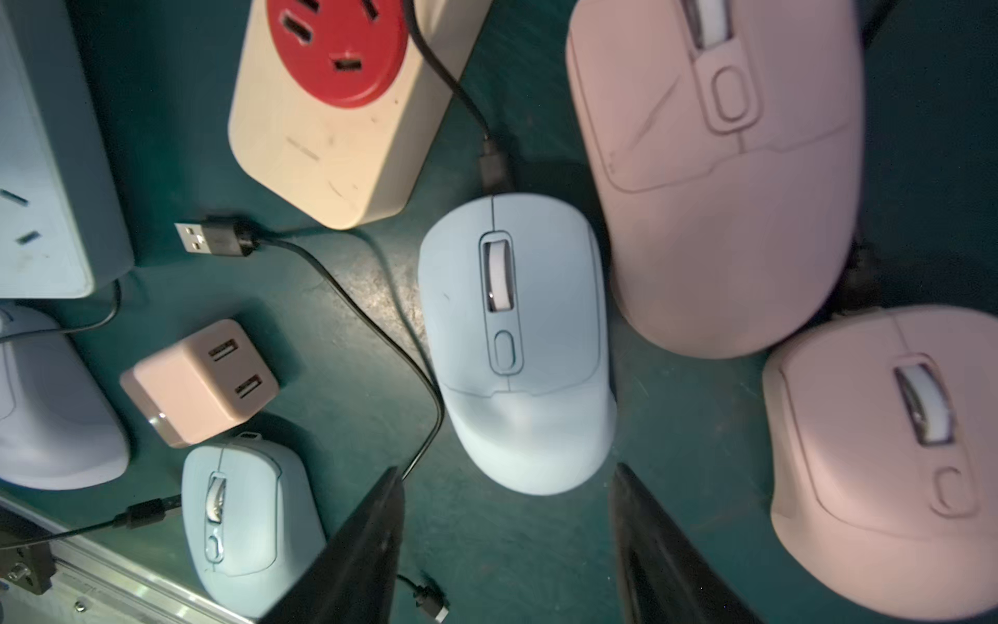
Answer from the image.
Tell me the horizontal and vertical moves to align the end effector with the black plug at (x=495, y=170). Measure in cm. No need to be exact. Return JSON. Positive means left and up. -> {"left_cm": 1, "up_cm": 7}
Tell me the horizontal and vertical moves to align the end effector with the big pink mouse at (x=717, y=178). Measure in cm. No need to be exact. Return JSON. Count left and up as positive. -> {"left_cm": -5, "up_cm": 7}
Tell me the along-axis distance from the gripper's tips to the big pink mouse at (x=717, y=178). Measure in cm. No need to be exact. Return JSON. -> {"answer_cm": 2}
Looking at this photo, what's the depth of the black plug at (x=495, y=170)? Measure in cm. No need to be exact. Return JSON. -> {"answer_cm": 11}
